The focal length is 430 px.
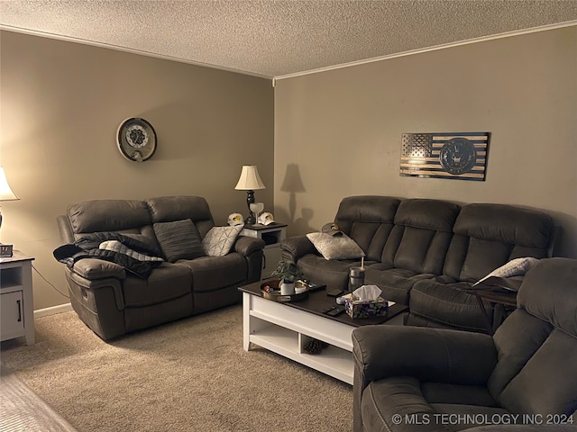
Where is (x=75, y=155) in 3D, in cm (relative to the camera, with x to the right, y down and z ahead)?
(-194, -55, 394)

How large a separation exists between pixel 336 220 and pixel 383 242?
2.06 ft

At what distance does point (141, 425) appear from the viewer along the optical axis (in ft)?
7.41

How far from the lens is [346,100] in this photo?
4801mm

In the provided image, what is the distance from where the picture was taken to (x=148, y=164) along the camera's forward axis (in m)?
4.44

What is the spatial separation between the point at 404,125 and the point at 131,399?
3.39 meters

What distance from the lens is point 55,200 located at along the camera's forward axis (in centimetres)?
386

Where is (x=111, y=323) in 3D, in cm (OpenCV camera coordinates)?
(-132, 80, 323)

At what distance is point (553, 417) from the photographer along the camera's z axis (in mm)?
1578

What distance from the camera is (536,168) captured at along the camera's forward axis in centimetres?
349

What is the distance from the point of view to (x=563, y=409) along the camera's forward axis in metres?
1.58

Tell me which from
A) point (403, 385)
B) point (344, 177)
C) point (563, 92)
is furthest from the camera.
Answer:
point (344, 177)

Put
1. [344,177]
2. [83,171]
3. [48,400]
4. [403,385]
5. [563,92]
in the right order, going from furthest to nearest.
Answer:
[344,177] > [83,171] > [563,92] > [48,400] > [403,385]

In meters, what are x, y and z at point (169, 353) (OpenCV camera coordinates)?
(-0.85, 0.99, 3.11)

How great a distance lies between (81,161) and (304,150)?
2.50m

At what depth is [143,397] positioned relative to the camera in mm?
2529

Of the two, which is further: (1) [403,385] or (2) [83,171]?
(2) [83,171]

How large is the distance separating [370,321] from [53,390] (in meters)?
1.93

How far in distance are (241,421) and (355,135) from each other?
10.8 feet

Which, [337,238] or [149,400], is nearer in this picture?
[149,400]

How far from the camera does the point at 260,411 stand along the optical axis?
2396 mm

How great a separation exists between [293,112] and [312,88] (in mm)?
399
